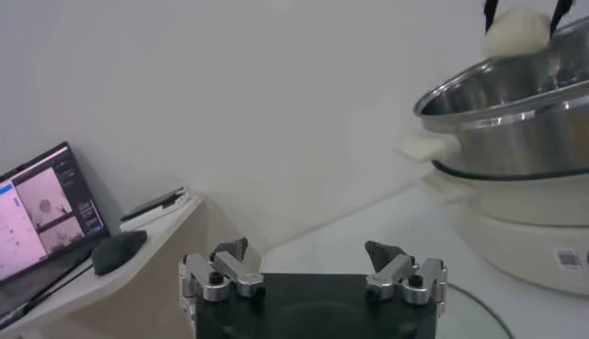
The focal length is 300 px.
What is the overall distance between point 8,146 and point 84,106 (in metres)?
0.238

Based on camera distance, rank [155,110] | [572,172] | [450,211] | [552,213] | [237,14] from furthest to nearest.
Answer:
[155,110]
[237,14]
[450,211]
[552,213]
[572,172]

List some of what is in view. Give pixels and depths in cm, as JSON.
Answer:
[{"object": "laptop", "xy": [41, 212], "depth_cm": 73.9}]

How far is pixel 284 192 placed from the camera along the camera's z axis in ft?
2.334

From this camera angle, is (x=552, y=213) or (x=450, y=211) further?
(x=450, y=211)

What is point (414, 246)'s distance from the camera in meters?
0.499

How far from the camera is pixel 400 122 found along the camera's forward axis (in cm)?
65.4

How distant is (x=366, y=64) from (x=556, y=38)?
1.003 feet

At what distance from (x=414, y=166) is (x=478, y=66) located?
275 mm

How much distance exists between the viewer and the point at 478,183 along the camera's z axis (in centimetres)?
31.8

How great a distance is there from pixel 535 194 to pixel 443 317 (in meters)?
0.178

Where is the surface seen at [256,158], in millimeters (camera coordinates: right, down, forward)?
(-91, -27, 696)

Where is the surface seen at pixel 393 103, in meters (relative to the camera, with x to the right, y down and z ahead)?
(0.208, -0.143, 0.645)

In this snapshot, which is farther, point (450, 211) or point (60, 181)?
point (60, 181)

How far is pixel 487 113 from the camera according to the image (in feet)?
0.899

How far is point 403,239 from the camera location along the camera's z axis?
530mm

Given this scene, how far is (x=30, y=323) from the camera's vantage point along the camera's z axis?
0.438 m

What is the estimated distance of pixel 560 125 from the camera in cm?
24.0
